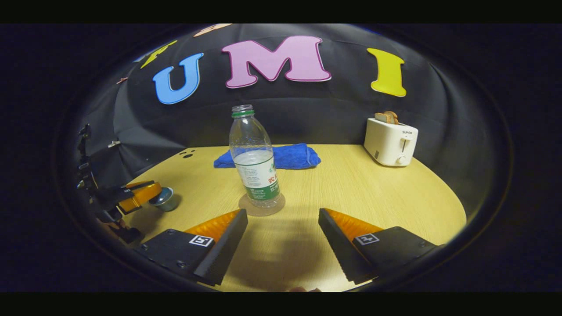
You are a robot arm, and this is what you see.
Operator: Estimate how far the toaster seen at <391, 141> lies from the blue towel seen at <289, 157> in the physical scene.
Robot: 327 millimeters
Operator: I need to know: is the blue towel seen at <289, 157> nearer the camera than pixel <331, 135> is? (yes/no)
Robot: Yes
Operator: What's the z-distance of the toaster seen at <391, 141> from the camera?
Robot: 275 millimeters
Operator: Depth check: is pixel <266, 200> in front of pixel <174, 184> from the camera's point of view? (yes/no)
Robot: Yes
Operator: Please determine whether pixel <270, 81> is closer to the camera than pixel <326, 139>. (yes/no)
Robot: Yes
